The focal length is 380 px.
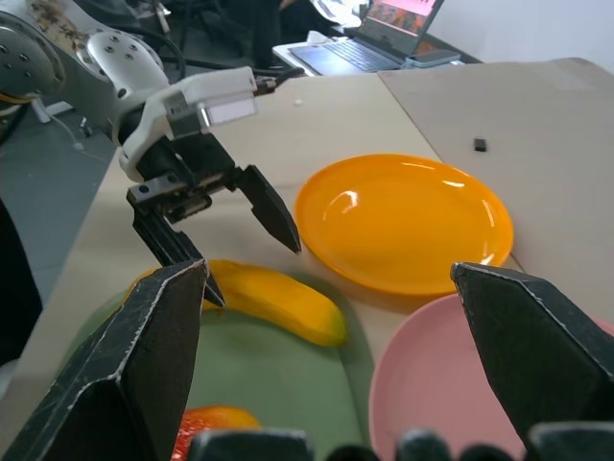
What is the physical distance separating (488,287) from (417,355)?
0.617 ft

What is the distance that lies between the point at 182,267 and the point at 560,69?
2.737 ft

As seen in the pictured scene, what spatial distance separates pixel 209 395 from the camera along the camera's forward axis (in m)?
0.243

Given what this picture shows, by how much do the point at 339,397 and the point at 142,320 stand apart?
0.205m

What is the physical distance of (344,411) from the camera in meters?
0.236

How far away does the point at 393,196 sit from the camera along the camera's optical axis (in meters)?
0.393

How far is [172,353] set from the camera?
0.075 metres

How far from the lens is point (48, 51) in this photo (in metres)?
0.252

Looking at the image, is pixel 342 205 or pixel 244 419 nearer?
pixel 244 419

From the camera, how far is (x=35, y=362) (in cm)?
26.2

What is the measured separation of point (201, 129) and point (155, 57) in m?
0.127

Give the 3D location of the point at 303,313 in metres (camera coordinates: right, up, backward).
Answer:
(0.000, -0.057, -0.262)

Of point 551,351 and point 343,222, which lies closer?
point 551,351

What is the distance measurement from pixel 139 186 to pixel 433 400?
0.224 meters

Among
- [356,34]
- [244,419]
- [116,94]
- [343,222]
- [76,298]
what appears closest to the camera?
[244,419]

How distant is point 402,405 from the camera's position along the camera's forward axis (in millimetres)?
231

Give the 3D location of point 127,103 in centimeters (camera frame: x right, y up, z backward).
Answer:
(-11.9, 8.6, -25.4)

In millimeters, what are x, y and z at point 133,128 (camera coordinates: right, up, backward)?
(-116, 70, -258)

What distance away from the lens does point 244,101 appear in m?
0.208

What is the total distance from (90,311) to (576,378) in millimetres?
316

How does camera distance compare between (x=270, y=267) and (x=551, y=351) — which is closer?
(x=551, y=351)

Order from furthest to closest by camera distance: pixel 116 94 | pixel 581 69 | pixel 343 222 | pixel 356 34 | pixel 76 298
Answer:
pixel 356 34
pixel 581 69
pixel 343 222
pixel 76 298
pixel 116 94

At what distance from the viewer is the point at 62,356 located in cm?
26.5
